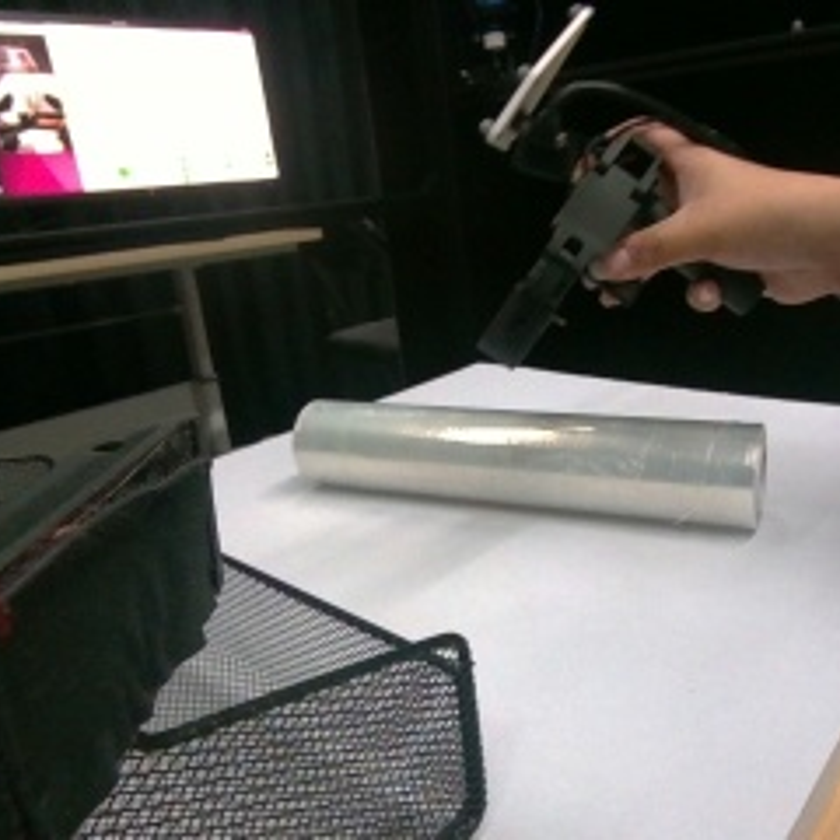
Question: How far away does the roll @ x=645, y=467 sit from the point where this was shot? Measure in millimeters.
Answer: 424 mm

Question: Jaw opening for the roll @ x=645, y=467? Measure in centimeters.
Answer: 5.5 cm

